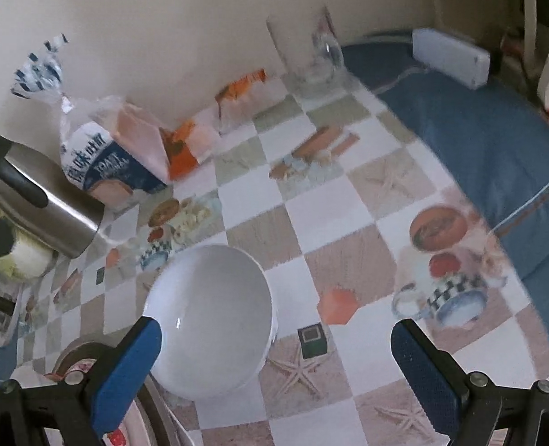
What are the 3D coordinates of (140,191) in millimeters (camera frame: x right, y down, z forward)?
(-190, -46, 360)

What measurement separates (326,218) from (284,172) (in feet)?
0.256

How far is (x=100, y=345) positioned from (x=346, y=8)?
0.556 m

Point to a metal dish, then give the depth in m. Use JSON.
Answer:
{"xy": [168, 430], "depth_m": 0.133}

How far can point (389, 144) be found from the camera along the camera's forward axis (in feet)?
0.843

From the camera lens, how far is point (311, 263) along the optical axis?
0.226m

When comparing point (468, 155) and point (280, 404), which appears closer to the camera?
point (280, 404)

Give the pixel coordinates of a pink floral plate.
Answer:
(120, 430)

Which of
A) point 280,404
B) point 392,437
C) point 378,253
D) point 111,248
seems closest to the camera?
point 392,437

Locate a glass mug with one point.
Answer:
[310,51]

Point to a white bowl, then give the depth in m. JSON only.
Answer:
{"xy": [213, 321], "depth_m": 0.202}

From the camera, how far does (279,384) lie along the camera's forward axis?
18.3 centimetres

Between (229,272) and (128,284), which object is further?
(128,284)

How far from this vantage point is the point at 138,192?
1.183 feet

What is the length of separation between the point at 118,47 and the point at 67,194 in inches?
9.69

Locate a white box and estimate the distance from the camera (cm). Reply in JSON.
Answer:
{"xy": [449, 56], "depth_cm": 25.7}

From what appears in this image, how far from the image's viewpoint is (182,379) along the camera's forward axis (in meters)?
0.171

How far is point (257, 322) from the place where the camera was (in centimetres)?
17.6

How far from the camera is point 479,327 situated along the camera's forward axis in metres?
0.146

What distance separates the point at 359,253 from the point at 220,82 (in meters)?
0.361

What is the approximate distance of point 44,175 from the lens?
31.4 cm

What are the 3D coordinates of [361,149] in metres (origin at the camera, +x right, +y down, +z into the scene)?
(0.089, -0.076, 0.267)
